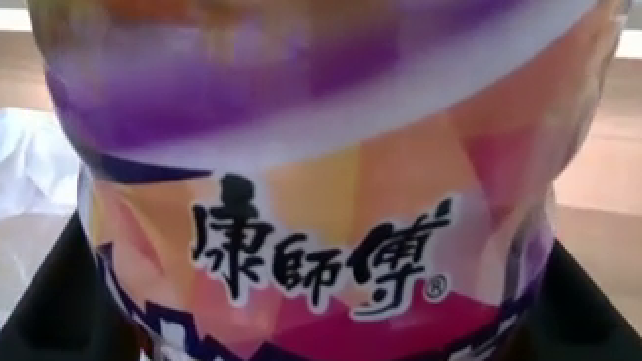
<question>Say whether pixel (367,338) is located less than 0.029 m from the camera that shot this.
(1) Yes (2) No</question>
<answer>(2) No</answer>
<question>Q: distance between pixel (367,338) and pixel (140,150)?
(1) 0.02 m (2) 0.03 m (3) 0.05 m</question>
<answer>(2) 0.03 m</answer>
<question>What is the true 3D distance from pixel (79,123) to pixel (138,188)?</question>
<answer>0.01 m</answer>
